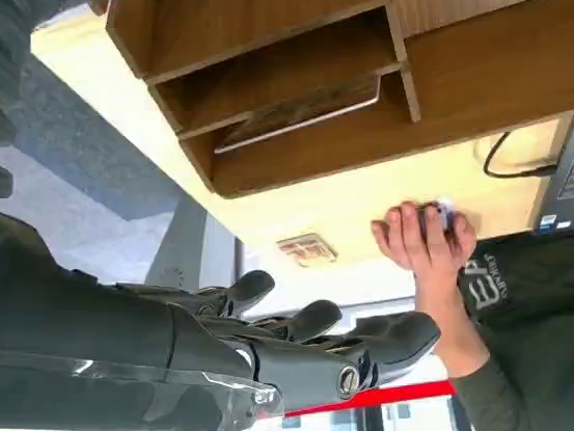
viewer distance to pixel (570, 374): 0.65 metres.
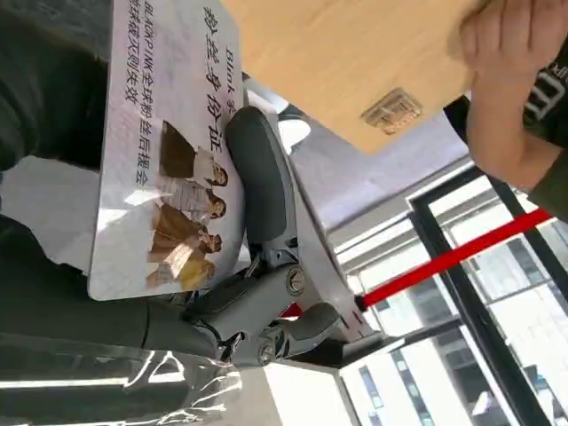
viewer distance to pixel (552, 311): 2.86 metres.
